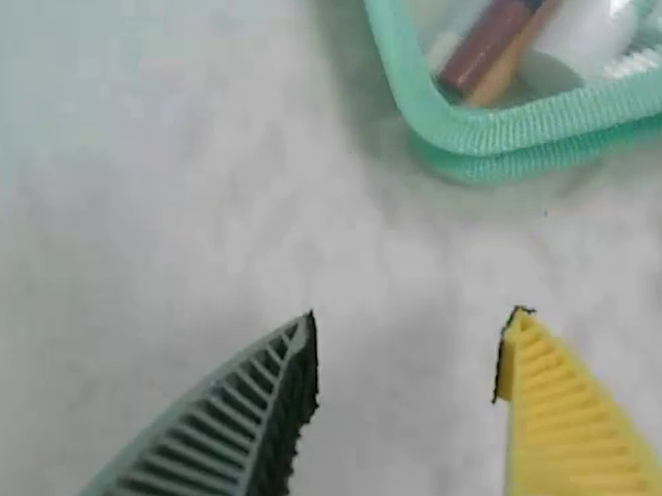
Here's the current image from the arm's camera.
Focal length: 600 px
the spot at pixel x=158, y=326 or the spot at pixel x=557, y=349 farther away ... the spot at pixel x=158, y=326
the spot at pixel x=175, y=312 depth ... 0.195m
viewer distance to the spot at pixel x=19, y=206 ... 0.220m
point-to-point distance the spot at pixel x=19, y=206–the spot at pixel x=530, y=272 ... 0.176m
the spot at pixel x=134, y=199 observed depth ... 0.209m
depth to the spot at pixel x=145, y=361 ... 0.194m
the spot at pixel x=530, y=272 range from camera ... 0.174m
